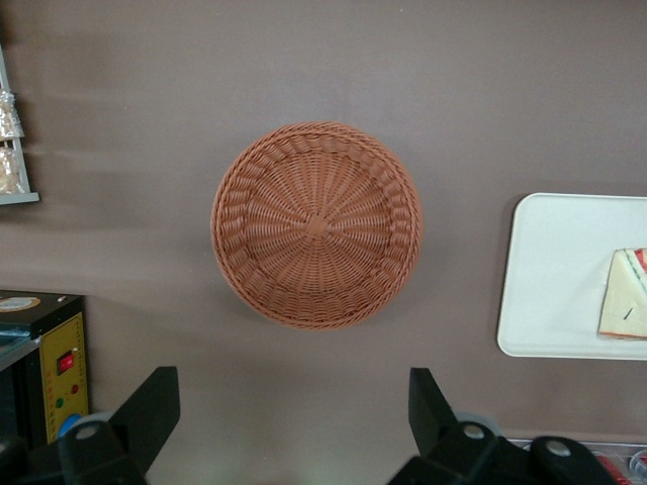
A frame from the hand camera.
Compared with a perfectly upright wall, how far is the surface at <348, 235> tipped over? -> 90°
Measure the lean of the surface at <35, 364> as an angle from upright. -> 5°
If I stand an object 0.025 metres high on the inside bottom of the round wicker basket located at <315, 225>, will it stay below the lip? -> Yep
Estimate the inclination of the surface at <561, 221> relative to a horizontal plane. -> 1°
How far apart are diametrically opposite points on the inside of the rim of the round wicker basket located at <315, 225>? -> 0.274 metres
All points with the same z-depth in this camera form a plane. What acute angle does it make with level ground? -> 11°
